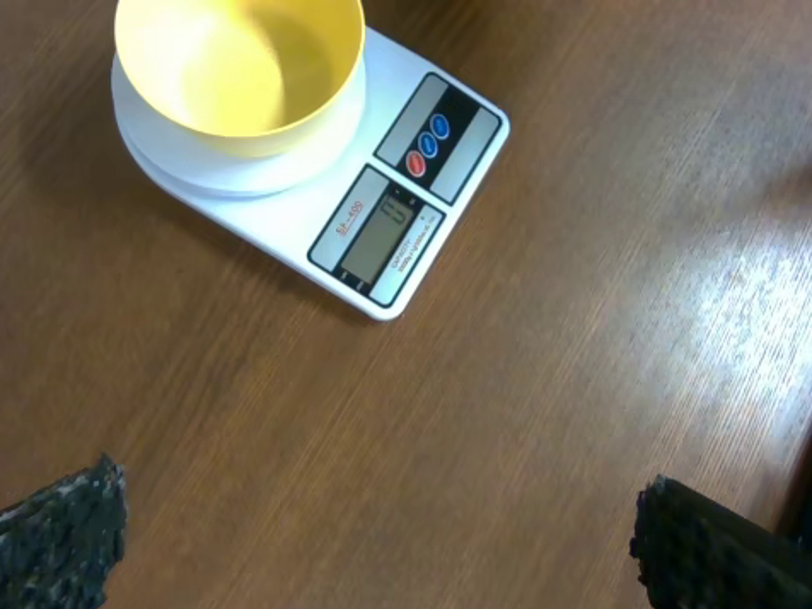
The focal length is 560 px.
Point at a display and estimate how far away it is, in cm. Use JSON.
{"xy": [391, 219], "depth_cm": 32.1}
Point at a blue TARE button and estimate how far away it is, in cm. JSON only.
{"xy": [440, 125], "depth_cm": 33.5}
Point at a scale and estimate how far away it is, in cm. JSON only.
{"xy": [348, 205], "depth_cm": 31.8}
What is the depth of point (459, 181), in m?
0.332
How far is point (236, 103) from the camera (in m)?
0.305
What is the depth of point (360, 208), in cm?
31.9
